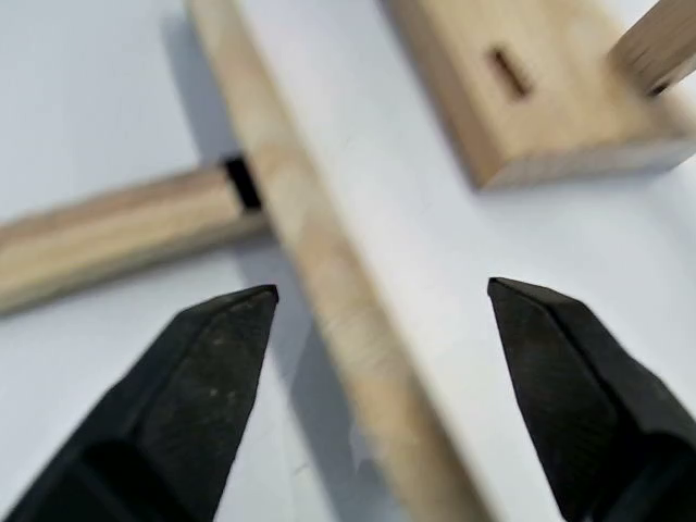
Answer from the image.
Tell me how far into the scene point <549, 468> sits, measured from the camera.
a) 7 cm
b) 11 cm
a
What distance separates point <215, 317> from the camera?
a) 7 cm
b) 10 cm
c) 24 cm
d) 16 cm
a
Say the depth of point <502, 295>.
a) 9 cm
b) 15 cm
a
